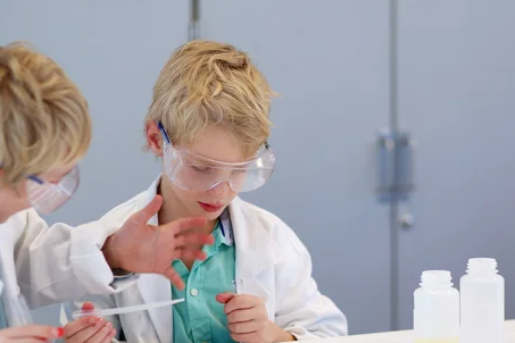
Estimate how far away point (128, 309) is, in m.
2.067
